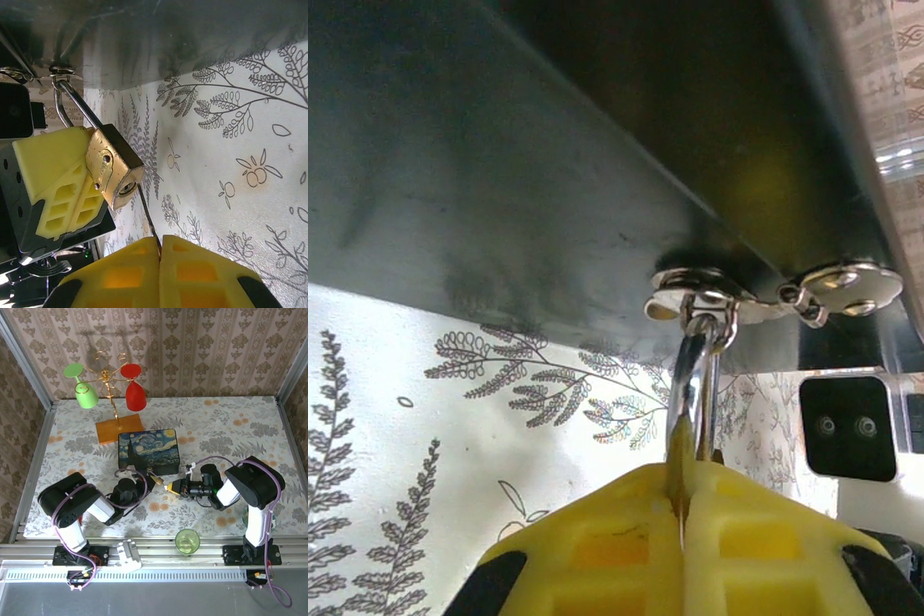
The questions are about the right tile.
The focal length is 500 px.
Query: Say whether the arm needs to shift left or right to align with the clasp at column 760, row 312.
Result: With the gripper as reference, the clasp at column 760, row 312 sits to the right.
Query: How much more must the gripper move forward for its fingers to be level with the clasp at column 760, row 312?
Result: Looking down the gripper's axis, the fingertips are behind the clasp at column 760, row 312 by 0.015 m.
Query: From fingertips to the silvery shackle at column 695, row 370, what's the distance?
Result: The distance from the fingertips to the silvery shackle at column 695, row 370 is 0.026 m.
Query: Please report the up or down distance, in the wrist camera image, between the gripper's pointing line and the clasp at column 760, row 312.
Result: In the gripper frame, the clasp at column 760, row 312's up/down displacement from the approach line is 0.030 m up.
